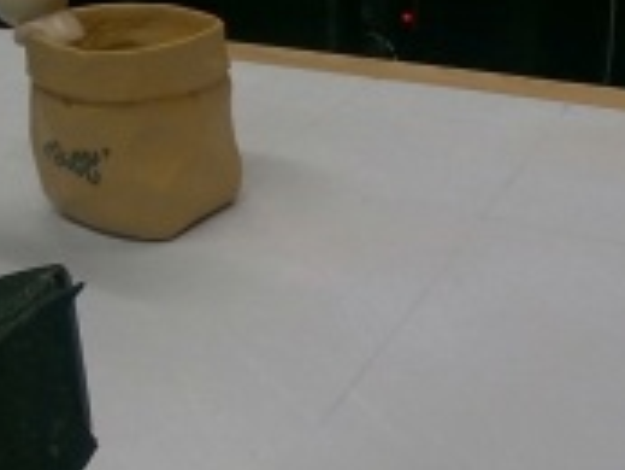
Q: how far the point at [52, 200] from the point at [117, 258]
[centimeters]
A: 5.0 cm
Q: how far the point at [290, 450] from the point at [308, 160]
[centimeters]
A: 19.8 cm
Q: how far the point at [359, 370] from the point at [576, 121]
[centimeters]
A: 24.4 cm
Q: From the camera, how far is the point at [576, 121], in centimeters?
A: 42.1 cm
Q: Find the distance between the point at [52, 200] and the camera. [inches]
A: 13.6 in
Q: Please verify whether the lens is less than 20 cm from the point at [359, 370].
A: No
